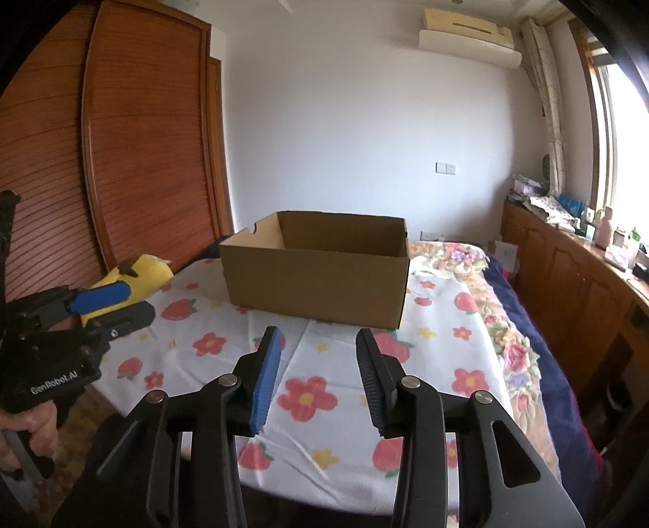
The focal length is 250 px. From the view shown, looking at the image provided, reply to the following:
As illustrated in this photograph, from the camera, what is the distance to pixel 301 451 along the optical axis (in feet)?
0.66

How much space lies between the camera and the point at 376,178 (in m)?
1.89

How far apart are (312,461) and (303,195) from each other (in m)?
2.09

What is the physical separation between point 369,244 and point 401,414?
50.2cm

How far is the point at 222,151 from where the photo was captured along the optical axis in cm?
197.9

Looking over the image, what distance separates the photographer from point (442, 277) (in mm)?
1029

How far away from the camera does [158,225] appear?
2.882 ft

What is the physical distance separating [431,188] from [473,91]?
942 mm

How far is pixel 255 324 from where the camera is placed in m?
0.39

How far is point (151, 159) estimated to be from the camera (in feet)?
2.54

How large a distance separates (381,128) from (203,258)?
1587 millimetres

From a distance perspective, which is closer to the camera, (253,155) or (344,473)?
(344,473)

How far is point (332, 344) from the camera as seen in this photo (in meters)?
0.35

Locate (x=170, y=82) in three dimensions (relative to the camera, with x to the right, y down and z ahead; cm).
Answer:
(-65.2, -82.8, 72.8)

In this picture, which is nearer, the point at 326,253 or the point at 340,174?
the point at 326,253

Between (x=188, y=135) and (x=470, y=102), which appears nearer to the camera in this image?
(x=188, y=135)

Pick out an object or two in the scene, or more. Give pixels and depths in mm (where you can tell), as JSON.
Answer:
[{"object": "box", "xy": [316, 267], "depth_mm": 355}, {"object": "plush", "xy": [137, 272], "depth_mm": 637}, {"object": "air conditioner", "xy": [466, 36]}]

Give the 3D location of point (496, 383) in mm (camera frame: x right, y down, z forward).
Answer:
(239, 152, 246)
